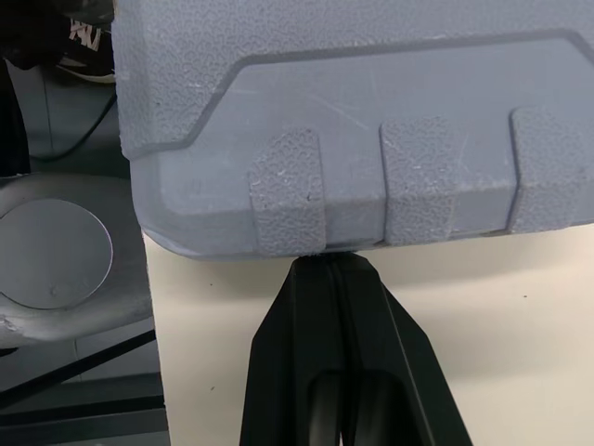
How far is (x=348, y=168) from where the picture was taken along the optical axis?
0.215 feet

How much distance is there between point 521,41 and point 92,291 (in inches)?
8.13

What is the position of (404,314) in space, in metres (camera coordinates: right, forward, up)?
(0.021, 0.070, -0.017)

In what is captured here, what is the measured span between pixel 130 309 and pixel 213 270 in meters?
0.120

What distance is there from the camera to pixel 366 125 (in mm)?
66

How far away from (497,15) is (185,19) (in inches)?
2.35

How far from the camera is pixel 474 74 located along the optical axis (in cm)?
6.8

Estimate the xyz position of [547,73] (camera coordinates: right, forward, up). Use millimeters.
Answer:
(48, 68, 29)

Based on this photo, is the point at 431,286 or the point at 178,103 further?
the point at 431,286

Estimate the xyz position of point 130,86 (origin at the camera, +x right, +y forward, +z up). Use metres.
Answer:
(-0.033, 0.070, 0.027)

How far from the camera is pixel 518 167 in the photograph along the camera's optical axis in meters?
0.066

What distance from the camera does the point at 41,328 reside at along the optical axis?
0.181 metres

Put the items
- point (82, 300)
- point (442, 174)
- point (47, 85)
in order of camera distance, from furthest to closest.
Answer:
point (47, 85) > point (82, 300) > point (442, 174)

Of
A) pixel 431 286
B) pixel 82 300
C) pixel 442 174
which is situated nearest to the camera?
pixel 442 174

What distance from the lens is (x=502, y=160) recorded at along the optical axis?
0.216 feet

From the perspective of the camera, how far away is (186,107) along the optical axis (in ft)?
0.222

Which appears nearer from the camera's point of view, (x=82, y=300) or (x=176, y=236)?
(x=176, y=236)

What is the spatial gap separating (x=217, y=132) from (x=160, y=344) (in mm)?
79

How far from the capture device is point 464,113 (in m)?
0.067

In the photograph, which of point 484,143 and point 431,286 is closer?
point 484,143

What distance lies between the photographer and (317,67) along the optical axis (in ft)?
0.222

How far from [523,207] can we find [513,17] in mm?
37

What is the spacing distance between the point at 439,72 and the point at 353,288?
0.045 m
